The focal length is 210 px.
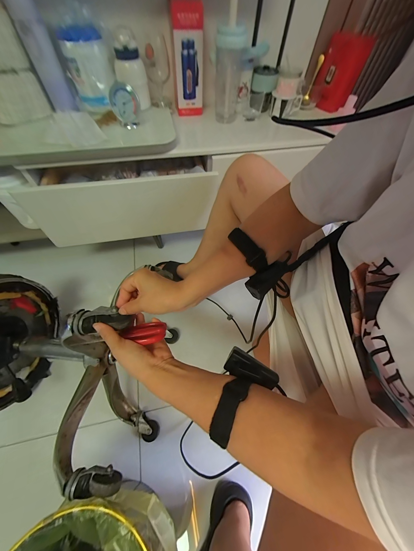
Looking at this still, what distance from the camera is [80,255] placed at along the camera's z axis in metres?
0.851

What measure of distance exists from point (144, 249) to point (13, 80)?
1.867 feet

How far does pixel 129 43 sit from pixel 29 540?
1.090m

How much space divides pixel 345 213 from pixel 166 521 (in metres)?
0.533

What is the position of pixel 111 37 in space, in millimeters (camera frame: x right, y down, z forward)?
(-245, -616, 530)

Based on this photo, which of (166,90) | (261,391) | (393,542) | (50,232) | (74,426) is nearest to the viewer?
(393,542)

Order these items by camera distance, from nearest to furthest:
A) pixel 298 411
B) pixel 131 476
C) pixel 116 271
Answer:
pixel 298 411 < pixel 131 476 < pixel 116 271

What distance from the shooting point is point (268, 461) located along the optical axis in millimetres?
179

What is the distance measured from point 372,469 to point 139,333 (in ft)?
0.968

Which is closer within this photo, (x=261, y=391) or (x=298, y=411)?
(x=298, y=411)

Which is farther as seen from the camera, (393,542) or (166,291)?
(166,291)

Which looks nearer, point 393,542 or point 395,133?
point 393,542

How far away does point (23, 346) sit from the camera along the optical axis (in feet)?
1.615

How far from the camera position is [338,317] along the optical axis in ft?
0.804

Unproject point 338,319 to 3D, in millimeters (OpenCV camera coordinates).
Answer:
(157, 52, 244)

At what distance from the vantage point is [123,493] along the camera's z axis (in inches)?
13.94

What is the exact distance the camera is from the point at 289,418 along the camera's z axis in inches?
7.66

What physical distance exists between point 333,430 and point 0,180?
0.872 metres

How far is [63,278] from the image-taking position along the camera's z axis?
2.711 ft

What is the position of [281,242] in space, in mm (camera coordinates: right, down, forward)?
(104, -47, 290)

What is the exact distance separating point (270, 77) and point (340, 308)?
832mm

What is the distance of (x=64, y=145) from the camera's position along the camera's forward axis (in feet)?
1.684

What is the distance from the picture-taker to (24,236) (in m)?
0.687
